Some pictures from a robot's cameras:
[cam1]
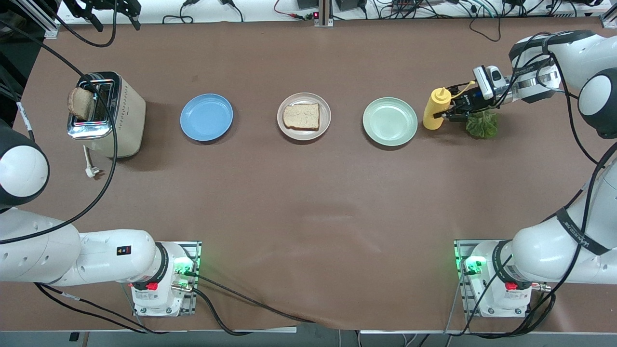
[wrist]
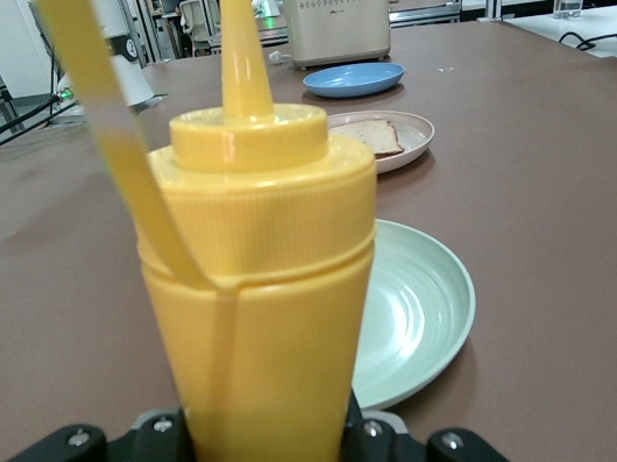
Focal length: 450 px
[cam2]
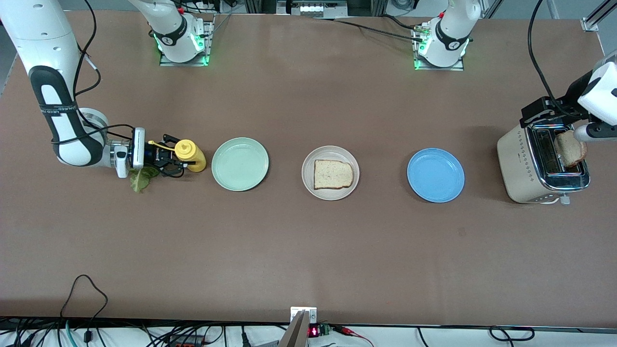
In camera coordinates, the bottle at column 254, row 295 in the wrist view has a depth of 76mm.
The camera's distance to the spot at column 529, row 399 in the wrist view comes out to 238mm.
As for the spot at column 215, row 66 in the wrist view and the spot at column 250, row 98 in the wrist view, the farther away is the spot at column 215, row 66 in the wrist view.
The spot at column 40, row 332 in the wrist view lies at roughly 346mm from the camera.
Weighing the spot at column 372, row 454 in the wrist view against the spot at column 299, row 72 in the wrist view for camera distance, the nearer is the spot at column 372, row 454 in the wrist view.
